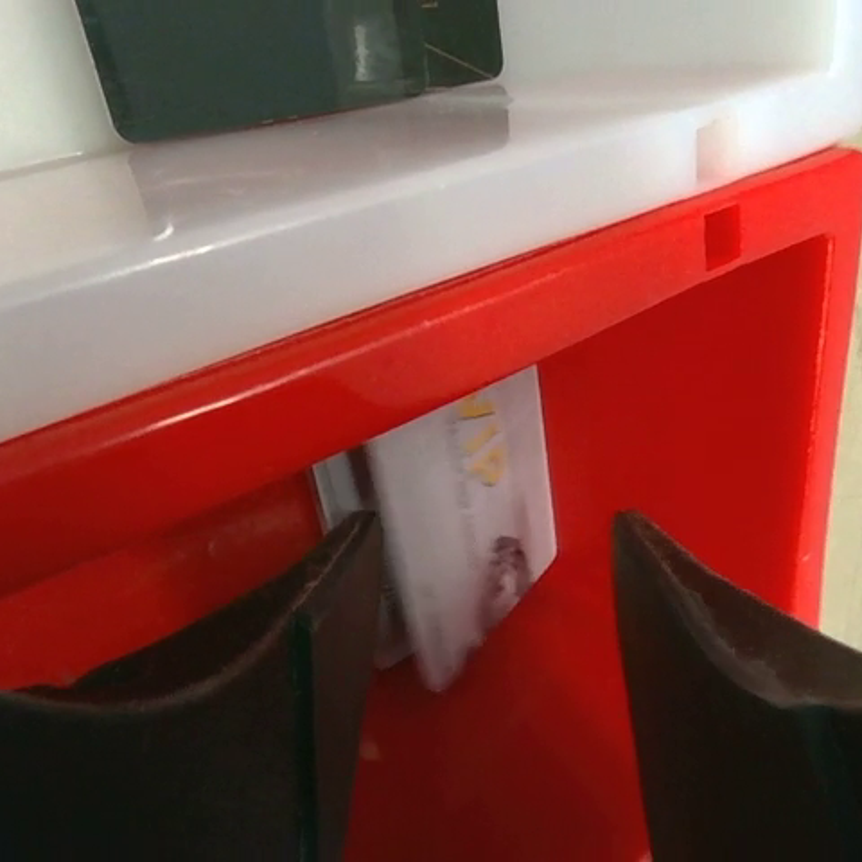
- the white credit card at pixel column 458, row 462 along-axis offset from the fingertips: 1.8 cm
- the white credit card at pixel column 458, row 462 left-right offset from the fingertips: 0.8 cm to the left
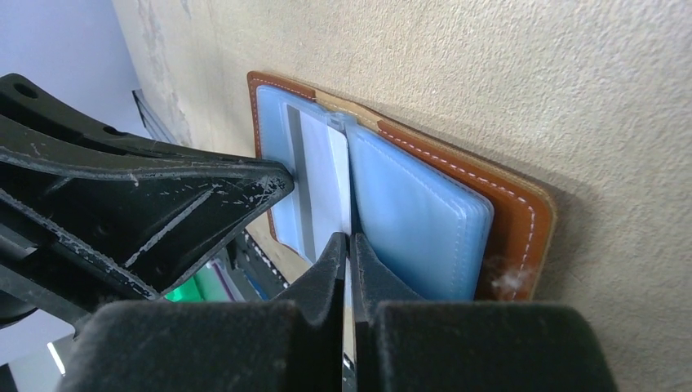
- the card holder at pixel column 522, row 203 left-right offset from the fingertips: 4.0 cm to the right
